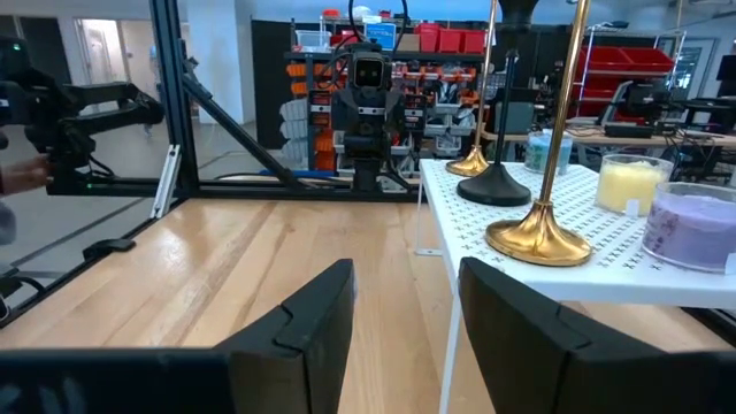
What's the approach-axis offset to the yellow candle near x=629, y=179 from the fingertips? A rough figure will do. approx. 20 centimetres
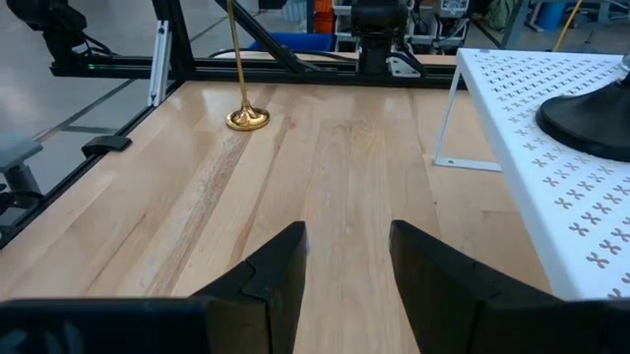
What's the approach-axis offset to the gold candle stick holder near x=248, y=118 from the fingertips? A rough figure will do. approx. 38 centimetres
